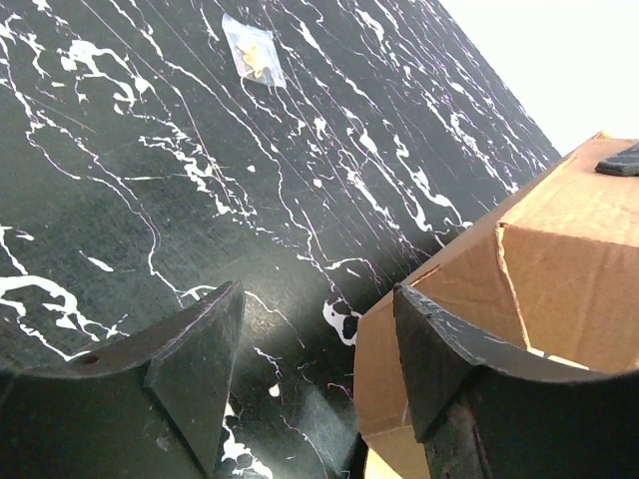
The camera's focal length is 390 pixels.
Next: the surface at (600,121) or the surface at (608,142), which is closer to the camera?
the surface at (608,142)
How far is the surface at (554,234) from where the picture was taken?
Roughly 12.7 cm from the viewpoint.
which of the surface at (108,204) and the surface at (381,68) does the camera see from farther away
The surface at (381,68) is the more distant one.
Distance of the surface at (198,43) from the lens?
25.1 cm, roughly.
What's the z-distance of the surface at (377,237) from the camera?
The depth is 27.4 cm.
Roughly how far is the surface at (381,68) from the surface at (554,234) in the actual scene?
Around 31.3 cm.
